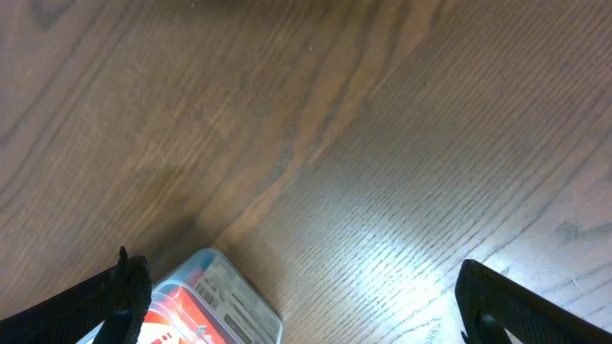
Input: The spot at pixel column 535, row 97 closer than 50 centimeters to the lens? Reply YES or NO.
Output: YES
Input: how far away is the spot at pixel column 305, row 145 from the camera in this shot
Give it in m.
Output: 0.257 meters
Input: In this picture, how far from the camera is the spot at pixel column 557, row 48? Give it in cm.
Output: 22.1 centimeters
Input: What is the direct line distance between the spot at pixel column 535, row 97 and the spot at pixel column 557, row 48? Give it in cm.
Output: 3.6 centimeters
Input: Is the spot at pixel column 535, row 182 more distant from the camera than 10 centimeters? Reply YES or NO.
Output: YES
